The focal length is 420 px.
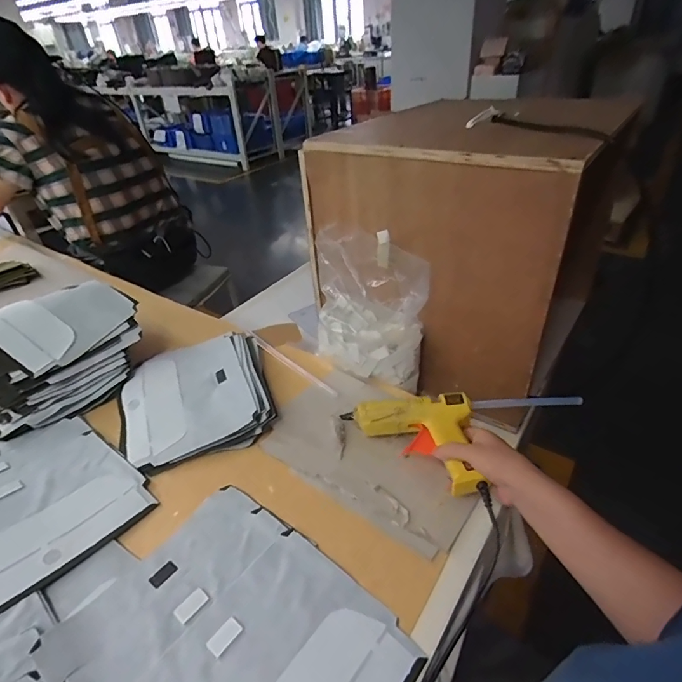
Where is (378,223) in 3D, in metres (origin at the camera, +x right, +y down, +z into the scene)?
(0.056, -0.178, 0.644)

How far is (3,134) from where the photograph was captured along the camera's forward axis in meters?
1.093

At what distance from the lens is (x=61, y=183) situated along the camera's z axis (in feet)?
3.756

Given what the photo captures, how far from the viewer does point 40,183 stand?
3.806 ft

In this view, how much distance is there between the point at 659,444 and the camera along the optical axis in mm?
807

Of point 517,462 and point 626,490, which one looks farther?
point 626,490

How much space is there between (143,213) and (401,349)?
3.299ft

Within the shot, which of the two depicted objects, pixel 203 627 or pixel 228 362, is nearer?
pixel 203 627

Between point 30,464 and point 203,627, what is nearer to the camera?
point 203,627

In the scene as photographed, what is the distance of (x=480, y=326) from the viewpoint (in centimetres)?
64.0

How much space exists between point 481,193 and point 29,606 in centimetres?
68.6

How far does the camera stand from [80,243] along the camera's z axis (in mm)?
1256

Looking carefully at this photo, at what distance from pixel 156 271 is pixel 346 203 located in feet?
2.913

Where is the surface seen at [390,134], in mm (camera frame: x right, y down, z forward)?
(83, -346, 712)

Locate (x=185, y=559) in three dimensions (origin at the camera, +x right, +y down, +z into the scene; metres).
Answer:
(-0.181, 0.254, 0.493)

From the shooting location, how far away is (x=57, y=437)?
2.122 ft

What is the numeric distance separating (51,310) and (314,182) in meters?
0.479

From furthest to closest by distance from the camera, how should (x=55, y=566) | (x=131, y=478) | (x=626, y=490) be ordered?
1. (x=626, y=490)
2. (x=131, y=478)
3. (x=55, y=566)

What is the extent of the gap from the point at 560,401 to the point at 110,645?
0.630 metres

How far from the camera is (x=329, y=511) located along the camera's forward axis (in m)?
0.522

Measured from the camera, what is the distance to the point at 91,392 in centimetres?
69.8

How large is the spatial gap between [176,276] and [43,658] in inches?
46.91

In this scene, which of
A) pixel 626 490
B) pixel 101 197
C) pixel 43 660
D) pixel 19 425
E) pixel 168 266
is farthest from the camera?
pixel 168 266
